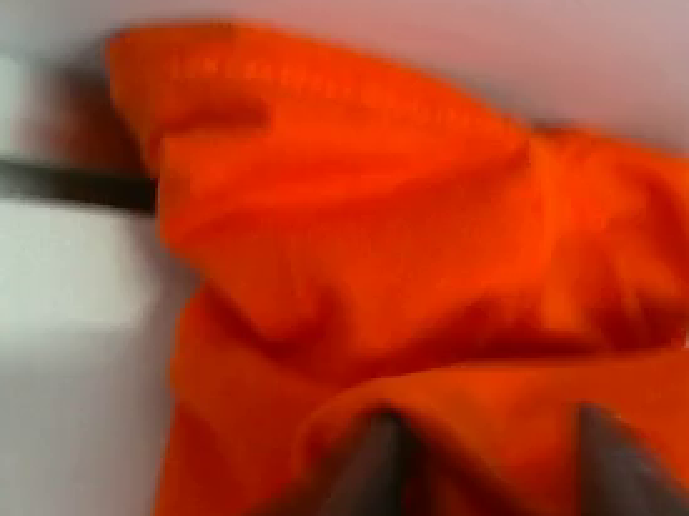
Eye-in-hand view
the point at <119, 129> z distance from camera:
210 mm.
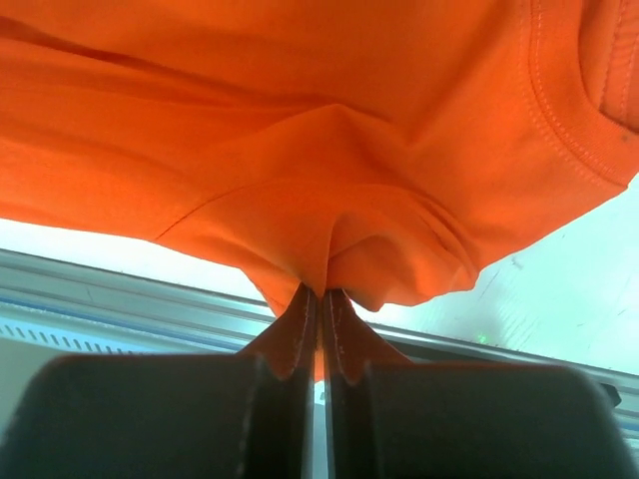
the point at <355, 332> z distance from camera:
92 mm.
